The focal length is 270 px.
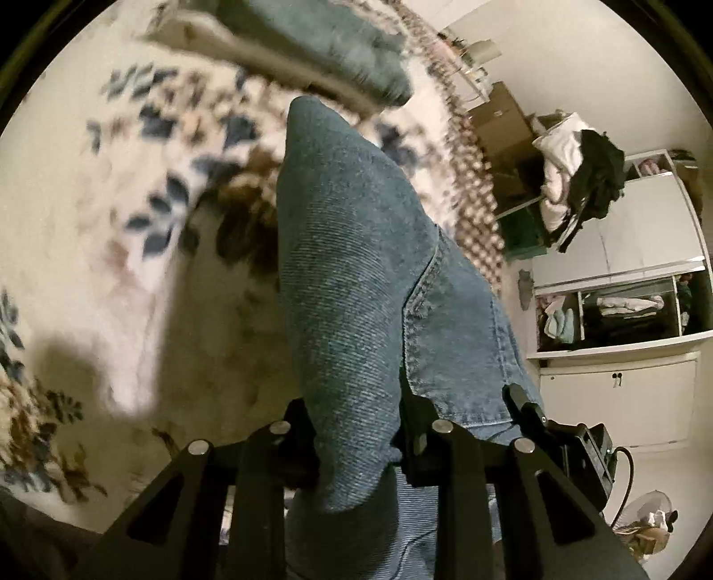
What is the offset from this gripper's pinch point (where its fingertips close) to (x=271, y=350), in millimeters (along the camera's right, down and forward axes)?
(-69, 3, 77)

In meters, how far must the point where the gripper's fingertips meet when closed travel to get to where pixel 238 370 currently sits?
0.109

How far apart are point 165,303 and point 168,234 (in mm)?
51

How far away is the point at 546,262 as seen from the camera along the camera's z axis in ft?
6.564

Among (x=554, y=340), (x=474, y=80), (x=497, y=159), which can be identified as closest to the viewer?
(x=474, y=80)

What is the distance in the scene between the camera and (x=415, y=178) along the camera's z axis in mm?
343

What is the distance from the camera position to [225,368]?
0.599 ft

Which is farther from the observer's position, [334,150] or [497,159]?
[497,159]

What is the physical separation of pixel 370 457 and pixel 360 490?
0.46 inches

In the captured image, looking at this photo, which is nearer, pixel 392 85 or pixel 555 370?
pixel 392 85

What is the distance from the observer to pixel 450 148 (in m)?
0.429

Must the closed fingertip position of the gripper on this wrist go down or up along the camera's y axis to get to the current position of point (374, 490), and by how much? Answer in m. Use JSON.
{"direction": "down", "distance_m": 0.023}

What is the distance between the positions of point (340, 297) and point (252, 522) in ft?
0.230

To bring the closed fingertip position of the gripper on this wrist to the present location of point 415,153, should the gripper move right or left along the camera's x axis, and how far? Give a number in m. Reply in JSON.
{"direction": "right", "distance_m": 0.084}

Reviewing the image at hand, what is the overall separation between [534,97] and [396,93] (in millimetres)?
1987

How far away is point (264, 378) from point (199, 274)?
9.4 cm

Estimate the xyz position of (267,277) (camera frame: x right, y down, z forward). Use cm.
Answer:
(-7.4, -2.0, 21.0)

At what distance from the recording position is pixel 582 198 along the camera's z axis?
1.062 m

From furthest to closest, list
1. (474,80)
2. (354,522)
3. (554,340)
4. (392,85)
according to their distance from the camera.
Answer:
(554,340), (474,80), (392,85), (354,522)

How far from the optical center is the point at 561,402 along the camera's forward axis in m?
2.012

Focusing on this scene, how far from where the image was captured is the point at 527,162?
142.6cm

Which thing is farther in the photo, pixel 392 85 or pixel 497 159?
pixel 497 159

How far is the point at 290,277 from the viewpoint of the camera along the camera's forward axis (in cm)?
9.3

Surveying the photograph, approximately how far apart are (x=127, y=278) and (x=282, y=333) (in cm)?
13.3

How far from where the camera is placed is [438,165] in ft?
1.274

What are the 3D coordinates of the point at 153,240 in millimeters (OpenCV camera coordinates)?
(-148, -45, 153)

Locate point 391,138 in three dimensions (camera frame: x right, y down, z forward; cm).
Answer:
(4.6, -22.6, 32.6)
